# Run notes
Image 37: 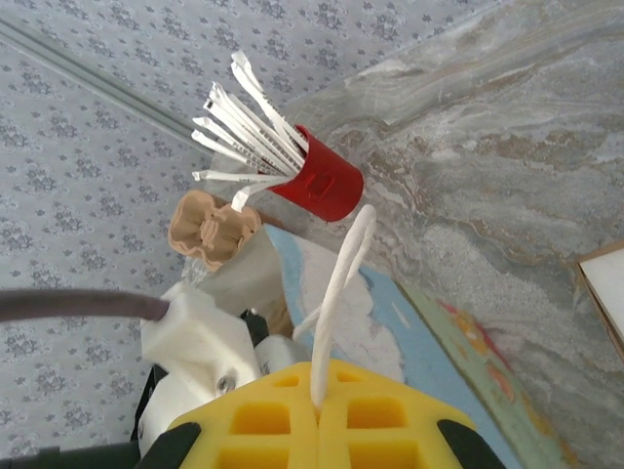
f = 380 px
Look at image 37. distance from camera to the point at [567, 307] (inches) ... 12.9
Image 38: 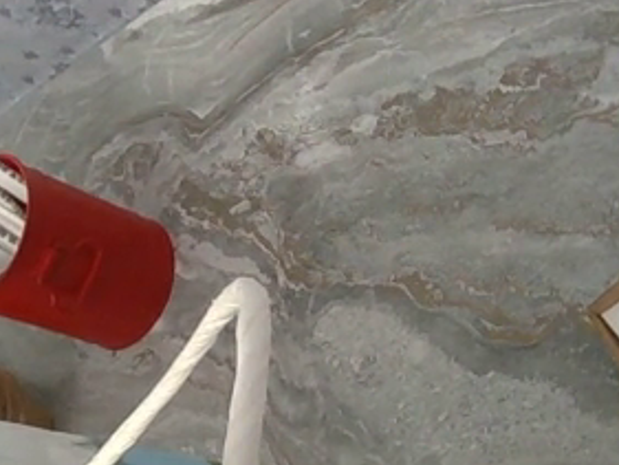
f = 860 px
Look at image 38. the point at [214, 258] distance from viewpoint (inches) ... 20.7
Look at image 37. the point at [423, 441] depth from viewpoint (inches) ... 2.3
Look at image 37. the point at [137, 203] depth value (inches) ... 32.8
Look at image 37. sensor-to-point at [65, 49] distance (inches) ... 28.6
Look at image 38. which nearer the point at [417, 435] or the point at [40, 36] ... point at [417, 435]
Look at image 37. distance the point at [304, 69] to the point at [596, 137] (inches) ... 18.7
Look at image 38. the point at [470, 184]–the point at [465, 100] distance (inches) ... 1.9
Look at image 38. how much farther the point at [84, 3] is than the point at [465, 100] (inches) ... 8.9
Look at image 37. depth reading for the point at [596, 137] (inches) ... 14.0
